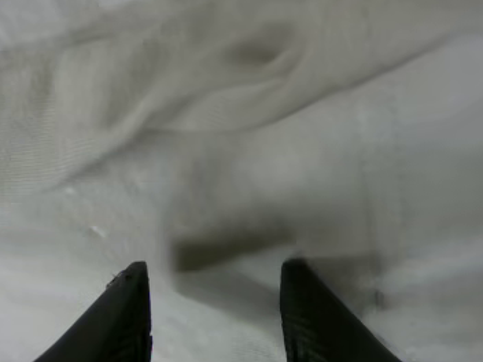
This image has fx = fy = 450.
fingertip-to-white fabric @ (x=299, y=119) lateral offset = 1.4 cm right.
